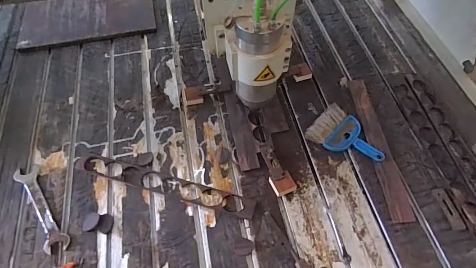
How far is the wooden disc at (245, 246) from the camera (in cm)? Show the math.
Edges: (233, 246), (254, 246)
True size parallel to the image plane ≈ 4.7 cm
Apparent size = 254 - 233 = 21 px
Focal length ≈ 310 px
Distance from the camera = focal length * true size / apparent size = 310 * 4.7 / 21 = 69.4 cm
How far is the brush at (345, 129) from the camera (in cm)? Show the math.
Edges: (316, 118), (381, 161)
True size parallel to the image plane ≈ 20.3 cm
Apparent size = sqrt((381 - 316)^2 + (161 - 118)^2) = 78 px
Distance from the camera = focal length * true size / apparent size = 310 * 20.3 / 78 = 80.7 cm
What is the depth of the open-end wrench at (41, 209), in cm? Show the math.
Edges: (30, 169), (64, 250)
True size parallel to the image plane ≈ 20.6 cm
Apparent size = sqrt((64 - 30)^2 + (250 - 169)^2) = 88 px
Distance from the camera = focal length * true size / apparent size = 310 * 20.6 / 88 = 72.6 cm
